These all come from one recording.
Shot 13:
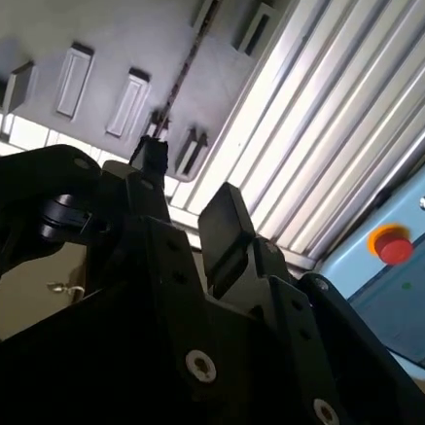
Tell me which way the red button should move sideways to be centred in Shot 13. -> left
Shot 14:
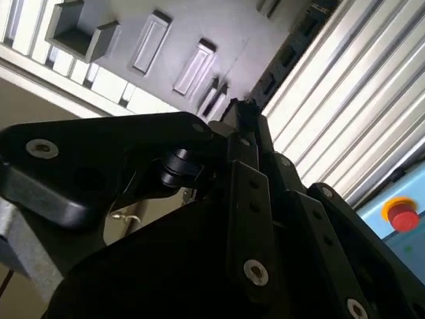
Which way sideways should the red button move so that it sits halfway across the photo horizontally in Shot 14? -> left
